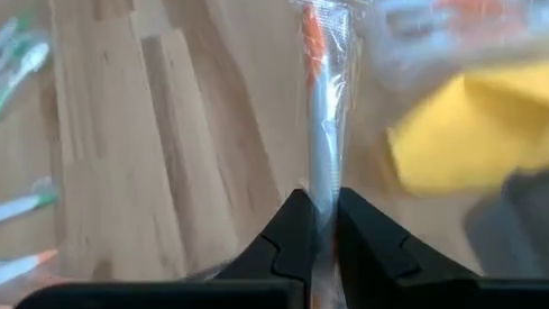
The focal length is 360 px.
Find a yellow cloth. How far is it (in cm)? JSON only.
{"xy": [505, 120], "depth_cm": 32.0}
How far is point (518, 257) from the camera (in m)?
0.282
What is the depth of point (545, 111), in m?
0.319
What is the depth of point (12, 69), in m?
0.357
